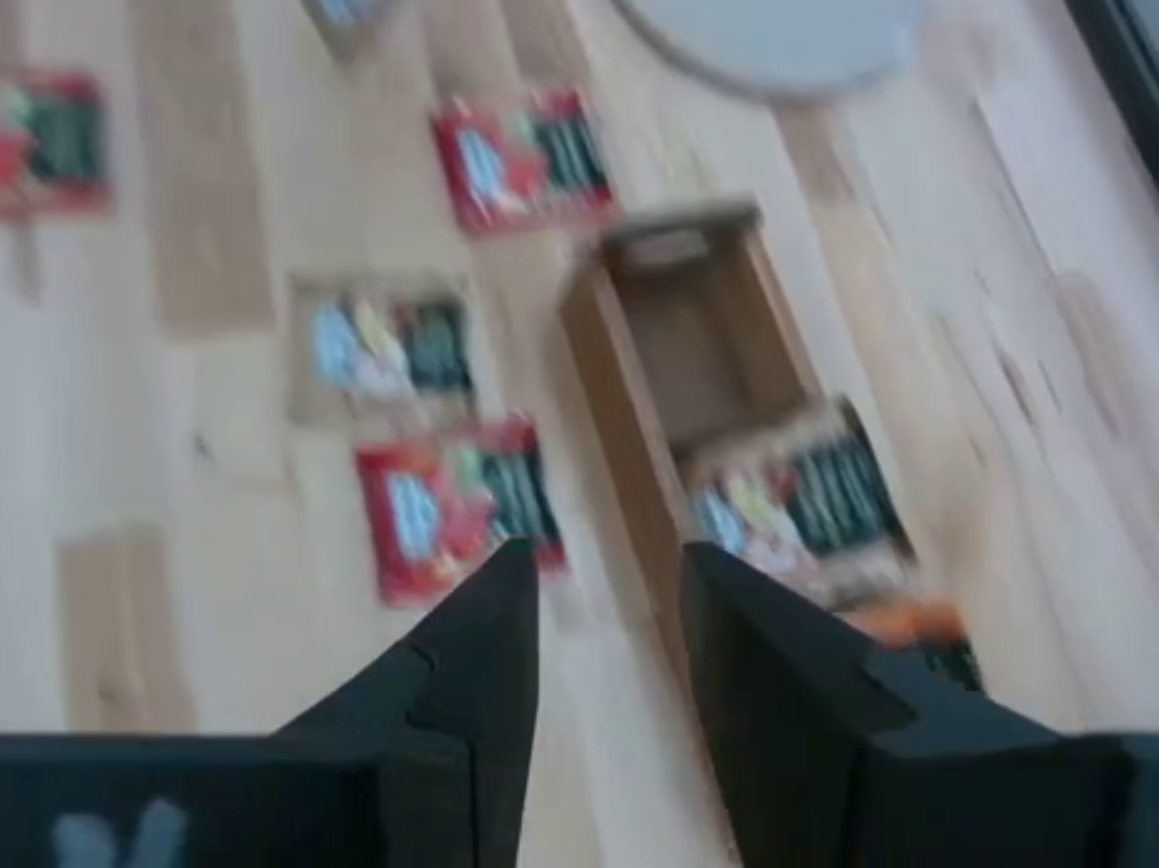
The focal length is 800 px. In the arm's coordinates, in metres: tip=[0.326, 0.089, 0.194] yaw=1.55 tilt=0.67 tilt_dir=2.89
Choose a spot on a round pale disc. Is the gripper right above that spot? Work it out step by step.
Round pale disc: pixel (786, 40)
Going straight down, the gripper lands at: (461, 634)
Error right in the image ≈ 0.164 m
Error up in the image ≈ 0.310 m
Image right, in the arm's axes = (cos(yaw), sin(yaw)) = (cos(1.55), sin(1.55)) = (0.021, 1.000)
Image up, in the arm's axes = (-sin(yaw), cos(yaw)) = (-1.000, 0.021)
Move = error right · image right + error up · image up = 0.164 · (0.021, 1.000) + 0.310 · (-1.000, 0.021) = (-0.307, 0.171) m
New position = tip + move = (0.326, 0.089) + (-0.307, 0.171) = (0.019, 0.260) m
Distance to move = √((-0.307)² + 0.171²) = 0.351 m
Lined up (within 0.02 m)? 0.351 ≥ 0.02, so no
